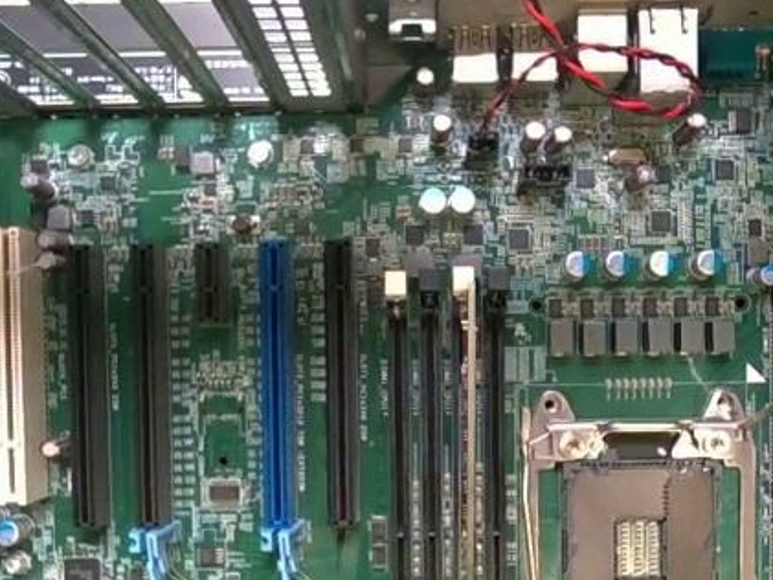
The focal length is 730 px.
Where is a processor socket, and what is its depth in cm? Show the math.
Pixel: (638, 544)
Endpoints: (524, 545), (757, 545)
Size in the image = 757 - 524 = 233 px
Actual size ≈ 7.7 cm
Distance from the camera = focal length × actual size / size in the image = 730 × 7.7 / 233 = 24.1 cm
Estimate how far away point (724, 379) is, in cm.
23.7
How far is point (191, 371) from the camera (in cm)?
23.8
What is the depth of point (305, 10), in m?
0.167
